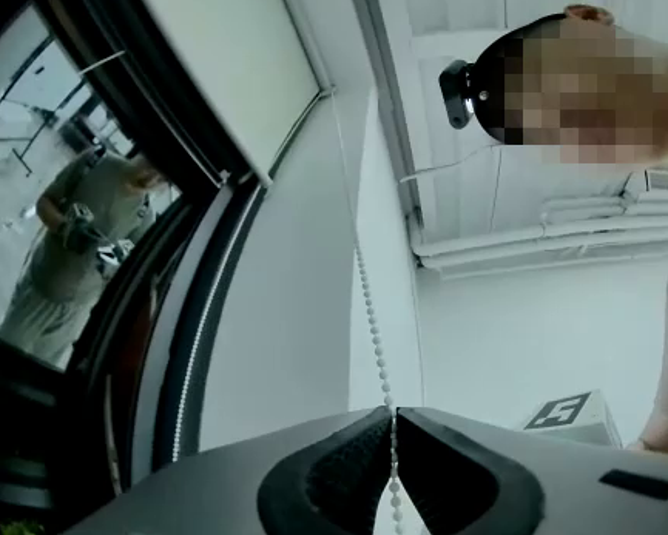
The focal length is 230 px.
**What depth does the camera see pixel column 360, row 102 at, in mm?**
725 mm from the camera.

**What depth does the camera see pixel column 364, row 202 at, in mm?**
437 mm from the camera.

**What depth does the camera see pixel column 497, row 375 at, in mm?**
1296 mm from the camera.

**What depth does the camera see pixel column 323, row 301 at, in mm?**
304 mm from the camera.

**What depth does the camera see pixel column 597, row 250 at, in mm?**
1315 mm from the camera.

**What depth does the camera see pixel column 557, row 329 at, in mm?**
1254 mm from the camera.

